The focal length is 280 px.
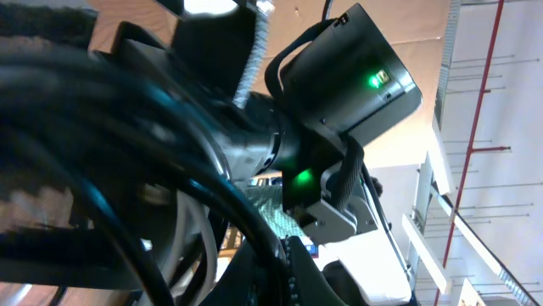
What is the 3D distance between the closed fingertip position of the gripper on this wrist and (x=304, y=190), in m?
0.099

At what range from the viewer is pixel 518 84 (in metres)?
2.801

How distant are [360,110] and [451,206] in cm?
373.5

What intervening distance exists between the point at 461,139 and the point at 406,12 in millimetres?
2926

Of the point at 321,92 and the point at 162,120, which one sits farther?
the point at 321,92

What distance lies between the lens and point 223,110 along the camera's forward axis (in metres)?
0.129

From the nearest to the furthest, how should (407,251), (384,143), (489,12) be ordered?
(384,143)
(489,12)
(407,251)

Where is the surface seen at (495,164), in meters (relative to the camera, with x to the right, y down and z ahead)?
(2.561, 0.128, 3.154)

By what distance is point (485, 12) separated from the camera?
258.9 cm

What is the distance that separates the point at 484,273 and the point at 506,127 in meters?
2.148

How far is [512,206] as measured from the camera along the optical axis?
3.348 m

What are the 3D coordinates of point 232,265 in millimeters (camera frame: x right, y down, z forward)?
(-10, 28, 70)

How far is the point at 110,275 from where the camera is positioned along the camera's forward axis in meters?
0.085

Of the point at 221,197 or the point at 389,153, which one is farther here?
the point at 389,153

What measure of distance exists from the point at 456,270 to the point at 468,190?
131.2 cm

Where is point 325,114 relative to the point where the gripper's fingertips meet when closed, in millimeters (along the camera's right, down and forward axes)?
(31, -56, 63)

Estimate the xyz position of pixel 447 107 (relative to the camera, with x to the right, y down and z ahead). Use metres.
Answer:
(1.885, -0.496, 2.963)

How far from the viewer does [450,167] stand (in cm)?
322.4

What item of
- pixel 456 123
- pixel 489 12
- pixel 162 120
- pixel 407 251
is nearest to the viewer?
pixel 162 120

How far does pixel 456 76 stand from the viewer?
282.8cm

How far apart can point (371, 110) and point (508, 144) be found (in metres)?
3.876

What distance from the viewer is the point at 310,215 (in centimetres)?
18.9

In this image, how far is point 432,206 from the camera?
11.489ft

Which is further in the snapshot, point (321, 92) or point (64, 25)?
point (321, 92)

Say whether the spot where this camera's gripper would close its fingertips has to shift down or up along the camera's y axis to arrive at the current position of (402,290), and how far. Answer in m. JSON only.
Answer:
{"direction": "down", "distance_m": 0.125}

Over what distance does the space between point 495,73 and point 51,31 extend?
11.938 ft

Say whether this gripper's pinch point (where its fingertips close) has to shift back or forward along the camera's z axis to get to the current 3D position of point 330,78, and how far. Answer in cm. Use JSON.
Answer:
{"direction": "forward", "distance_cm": 5.4}
